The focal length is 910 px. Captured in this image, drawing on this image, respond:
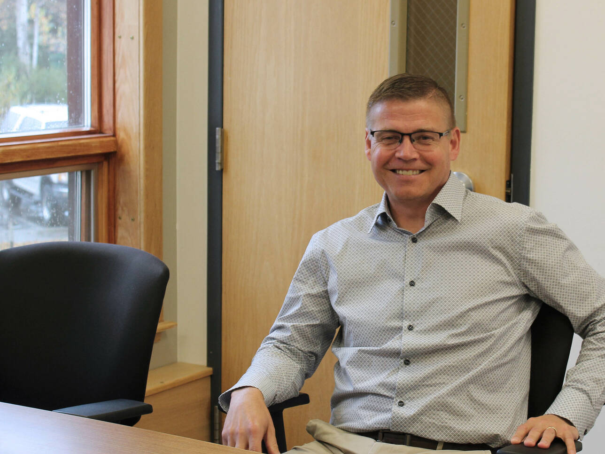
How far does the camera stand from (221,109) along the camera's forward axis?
9.52 feet

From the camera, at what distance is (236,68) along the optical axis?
2865mm

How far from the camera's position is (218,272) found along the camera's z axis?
9.73 feet

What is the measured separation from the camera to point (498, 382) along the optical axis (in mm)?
1739

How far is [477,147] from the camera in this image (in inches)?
99.4

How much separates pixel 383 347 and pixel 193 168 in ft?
4.33

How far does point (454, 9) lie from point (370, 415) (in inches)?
49.8

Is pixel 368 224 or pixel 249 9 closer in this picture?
pixel 368 224

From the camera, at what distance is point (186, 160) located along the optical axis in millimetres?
2948

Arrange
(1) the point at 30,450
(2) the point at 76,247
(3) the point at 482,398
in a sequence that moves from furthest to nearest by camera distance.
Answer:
(2) the point at 76,247 > (3) the point at 482,398 > (1) the point at 30,450

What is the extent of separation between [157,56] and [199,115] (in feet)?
0.76

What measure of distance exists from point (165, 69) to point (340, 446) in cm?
153

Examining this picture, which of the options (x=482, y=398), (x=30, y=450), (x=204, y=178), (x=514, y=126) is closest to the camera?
(x=30, y=450)

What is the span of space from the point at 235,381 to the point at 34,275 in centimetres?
107

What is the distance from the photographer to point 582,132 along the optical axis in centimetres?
241

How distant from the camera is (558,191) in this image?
96.5 inches

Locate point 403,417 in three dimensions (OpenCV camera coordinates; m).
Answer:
(0.19, 0.37, 1.74)

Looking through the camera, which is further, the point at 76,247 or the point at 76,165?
the point at 76,165

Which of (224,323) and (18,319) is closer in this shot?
(18,319)

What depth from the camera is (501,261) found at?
70.5 inches

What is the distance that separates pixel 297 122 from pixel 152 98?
455mm

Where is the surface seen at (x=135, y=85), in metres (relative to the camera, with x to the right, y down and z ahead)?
(-0.51, -0.43, 2.79)

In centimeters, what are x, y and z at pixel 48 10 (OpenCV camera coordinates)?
(-74, -63, 268)
